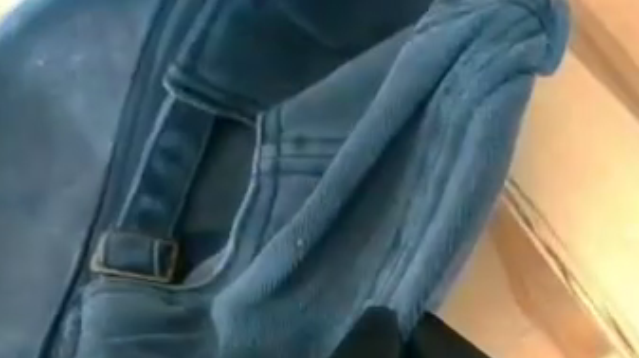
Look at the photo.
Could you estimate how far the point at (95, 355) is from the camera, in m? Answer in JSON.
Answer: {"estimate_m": 0.169}
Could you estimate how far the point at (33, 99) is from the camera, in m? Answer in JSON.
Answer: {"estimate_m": 0.210}
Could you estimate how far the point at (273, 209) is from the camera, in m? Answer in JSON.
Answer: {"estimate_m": 0.163}
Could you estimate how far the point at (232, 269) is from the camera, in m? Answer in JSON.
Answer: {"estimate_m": 0.166}
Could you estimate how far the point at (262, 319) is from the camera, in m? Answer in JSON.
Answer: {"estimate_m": 0.147}
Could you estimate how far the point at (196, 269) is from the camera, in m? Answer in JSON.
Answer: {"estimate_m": 0.179}
